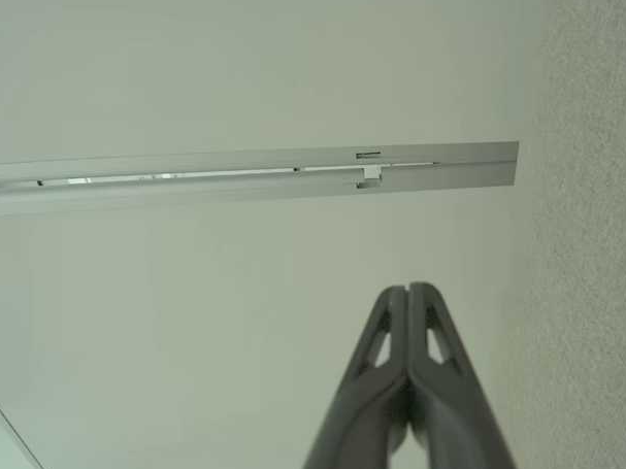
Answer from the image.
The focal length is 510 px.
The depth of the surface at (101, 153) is 72.4cm.
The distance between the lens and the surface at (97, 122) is 70.4cm.
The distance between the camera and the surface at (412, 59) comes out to 65.5cm.
